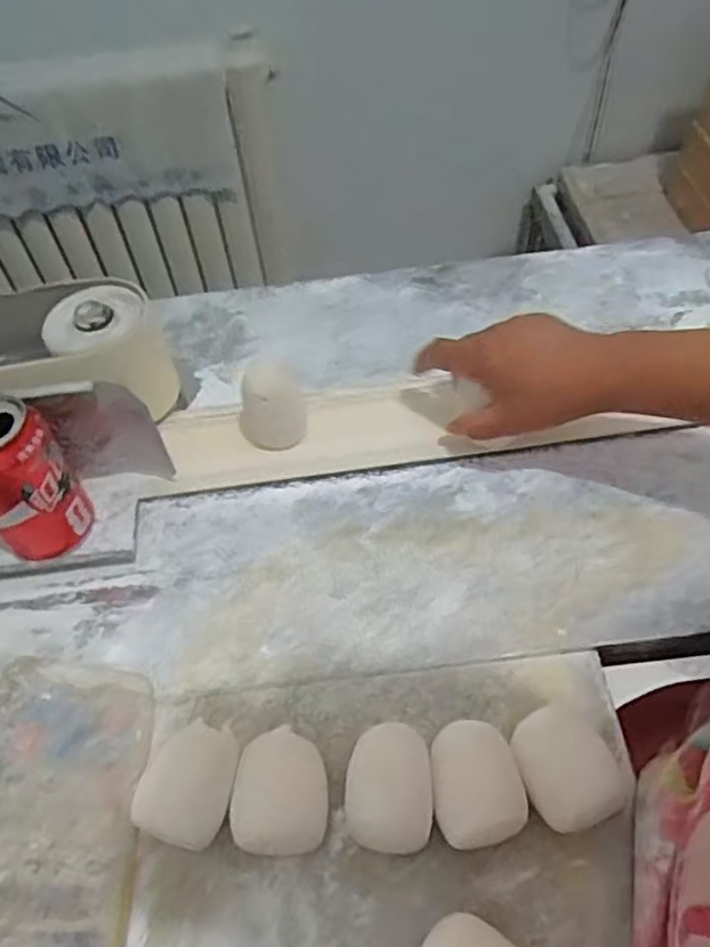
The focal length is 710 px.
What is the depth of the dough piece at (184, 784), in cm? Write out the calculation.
Opposite edges: (202, 719), (162, 841)
Real size: about 7.5 cm
Size in the image = sqrt((202 - 162)^2 + (841 - 719)^2) = 128 px
Depth = focal length * real size / size in the image = 710 * 7.5 / 128 = 41.6 cm
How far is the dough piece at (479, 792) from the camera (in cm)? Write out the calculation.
Opposite edges: (476, 720), (476, 849)
Real size: about 7.4 cm
Size in the image = 849 - 720 = 129 px
Depth = focal length * real size / size in the image = 710 * 7.4 / 129 = 40.7 cm
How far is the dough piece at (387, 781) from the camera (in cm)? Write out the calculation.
Opposite edges: (387, 722), (387, 854)
Real size: about 7.6 cm
Size in the image = 854 - 722 = 132 px
Depth = focal length * real size / size in the image = 710 * 7.6 / 132 = 40.9 cm
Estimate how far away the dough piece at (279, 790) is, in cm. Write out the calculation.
Opposite edges: (281, 725), (281, 857)
Real size: about 7.5 cm
Size in the image = 857 - 725 = 132 px
Depth = focal length * real size / size in the image = 710 * 7.5 / 132 = 40.3 cm
